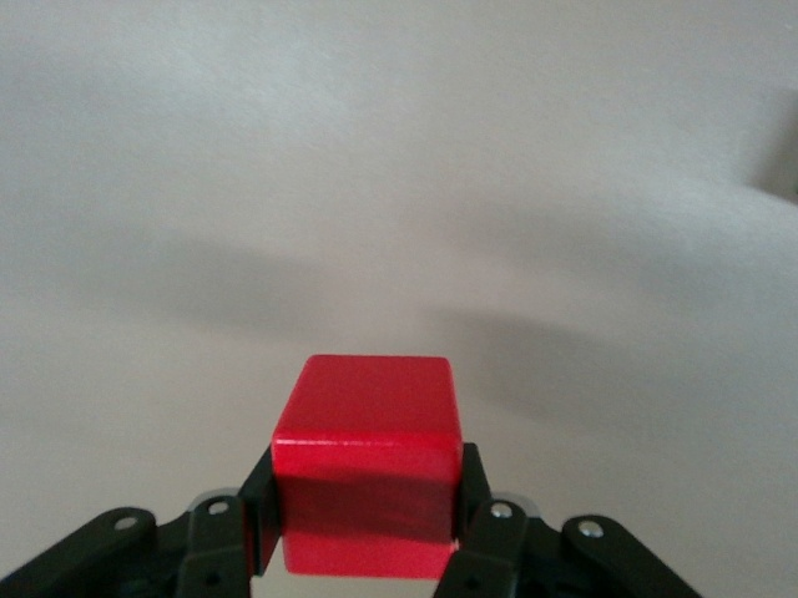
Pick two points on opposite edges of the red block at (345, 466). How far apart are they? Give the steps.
True size: about 4.8 cm
Opposite edges: (273, 465), (460, 468)
Apparent size = sqrt((460 - 273)^2 + (468 - 465)^2) = 187 px
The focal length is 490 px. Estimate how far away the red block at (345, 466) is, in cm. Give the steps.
Distance from the camera = focal length * true size / apparent size = 490 * 4.8 / 187 = 12.6 cm
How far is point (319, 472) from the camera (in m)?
0.124
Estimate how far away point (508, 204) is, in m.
0.280
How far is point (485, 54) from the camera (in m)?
0.258
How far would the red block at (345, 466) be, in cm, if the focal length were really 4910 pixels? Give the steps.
Distance from the camera = focal length * true size / apparent size = 4910 * 4.8 / 187 = 126.0 cm
